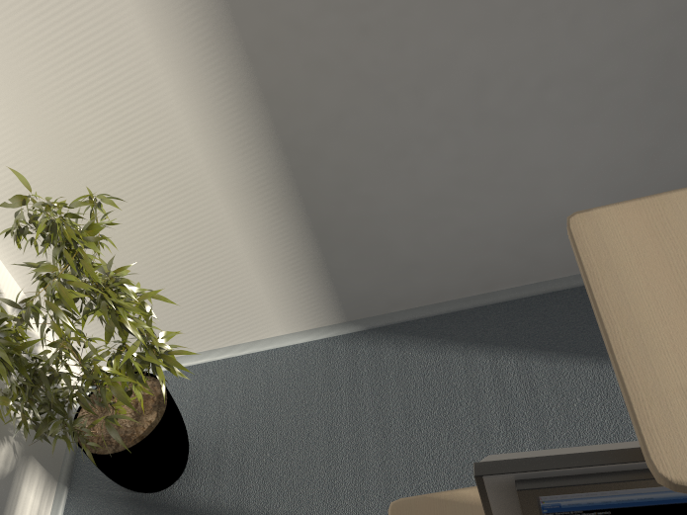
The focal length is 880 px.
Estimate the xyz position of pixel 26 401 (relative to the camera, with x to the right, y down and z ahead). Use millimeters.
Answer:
(-916, 417, 2475)

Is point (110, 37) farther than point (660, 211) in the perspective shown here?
Yes

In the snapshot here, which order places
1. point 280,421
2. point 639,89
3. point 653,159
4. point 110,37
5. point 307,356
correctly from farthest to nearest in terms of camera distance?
point 307,356, point 280,421, point 653,159, point 639,89, point 110,37

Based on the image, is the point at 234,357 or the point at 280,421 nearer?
the point at 280,421

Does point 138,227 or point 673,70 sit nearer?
point 673,70

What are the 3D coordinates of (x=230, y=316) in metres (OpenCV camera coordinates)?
(-0.41, 0.21, 3.14)

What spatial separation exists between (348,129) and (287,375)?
950 mm

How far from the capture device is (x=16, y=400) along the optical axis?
254 cm

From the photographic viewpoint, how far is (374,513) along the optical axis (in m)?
2.60

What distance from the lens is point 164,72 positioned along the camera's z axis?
8.14 feet

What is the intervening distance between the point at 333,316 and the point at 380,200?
55 cm

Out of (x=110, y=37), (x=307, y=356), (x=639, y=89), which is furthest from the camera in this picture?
(x=307, y=356)

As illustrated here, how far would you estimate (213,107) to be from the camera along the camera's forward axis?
2.56 meters

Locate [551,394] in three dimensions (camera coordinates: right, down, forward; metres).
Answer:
(0.64, 0.43, 2.76)

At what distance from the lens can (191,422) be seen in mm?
3051

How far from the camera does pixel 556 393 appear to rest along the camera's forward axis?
2756 millimetres

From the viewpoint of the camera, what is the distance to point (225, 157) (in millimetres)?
2682

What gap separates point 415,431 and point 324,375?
0.43 meters

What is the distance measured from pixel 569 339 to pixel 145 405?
1.39 metres

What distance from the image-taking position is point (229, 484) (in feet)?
9.22

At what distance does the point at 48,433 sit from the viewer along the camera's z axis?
2466 millimetres

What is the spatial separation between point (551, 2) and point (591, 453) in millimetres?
1621

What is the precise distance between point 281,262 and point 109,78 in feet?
2.80
